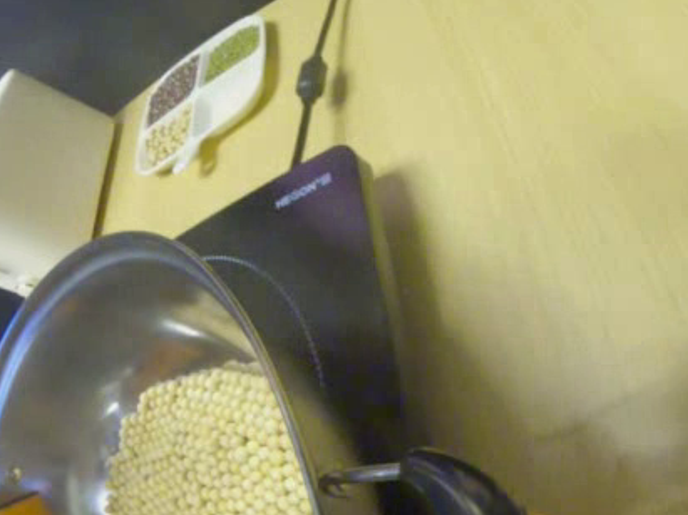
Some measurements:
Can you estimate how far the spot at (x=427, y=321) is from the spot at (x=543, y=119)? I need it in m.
0.143 metres.
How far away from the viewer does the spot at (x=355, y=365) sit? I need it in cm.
21.4 centimetres.
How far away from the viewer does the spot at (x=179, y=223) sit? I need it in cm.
42.4 centimetres.
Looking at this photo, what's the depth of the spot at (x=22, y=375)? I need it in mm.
255 millimetres.
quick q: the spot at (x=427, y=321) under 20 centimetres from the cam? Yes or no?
No.
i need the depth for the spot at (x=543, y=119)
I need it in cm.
27.5 centimetres.
